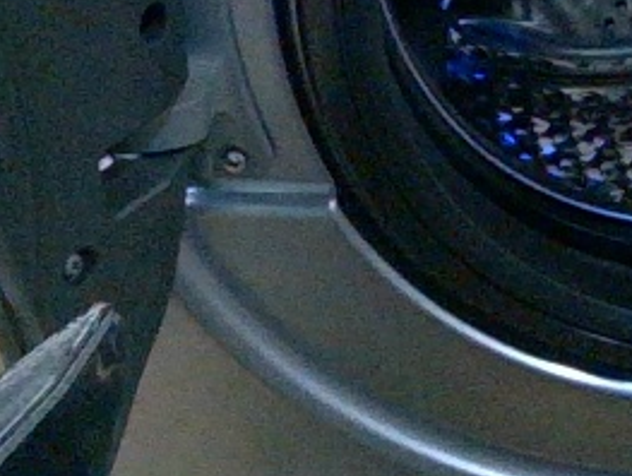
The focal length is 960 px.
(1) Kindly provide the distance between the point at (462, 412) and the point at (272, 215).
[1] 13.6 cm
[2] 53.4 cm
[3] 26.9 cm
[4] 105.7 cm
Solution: 1
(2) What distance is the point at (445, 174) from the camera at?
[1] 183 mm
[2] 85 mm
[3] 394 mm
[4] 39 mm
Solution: 3
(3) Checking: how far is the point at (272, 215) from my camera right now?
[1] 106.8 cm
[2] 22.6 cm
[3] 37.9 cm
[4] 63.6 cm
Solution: 3
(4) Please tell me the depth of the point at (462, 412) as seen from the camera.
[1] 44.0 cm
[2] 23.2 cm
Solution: 1
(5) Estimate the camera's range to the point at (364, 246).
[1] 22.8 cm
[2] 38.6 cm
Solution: 2
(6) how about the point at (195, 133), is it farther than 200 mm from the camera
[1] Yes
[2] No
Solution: 1
